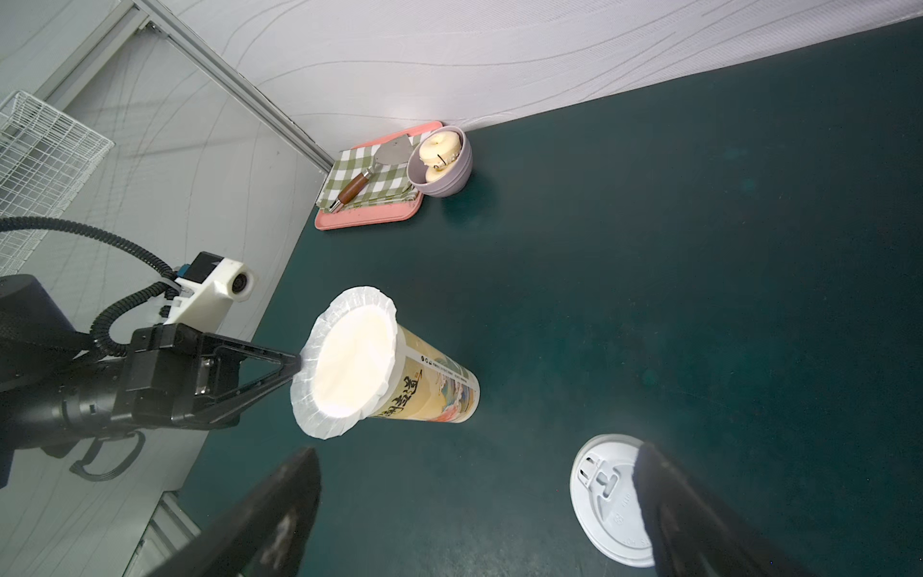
Is the white lid near (322, 423) left or right of the gripper, and by how much?
(1) right 110 mm (2) left 110 mm
(2)
Would moving the gripper 300 mm in its pointing direction leave it still before the white lid near (322, 423)?
(1) No (2) Yes
(1)
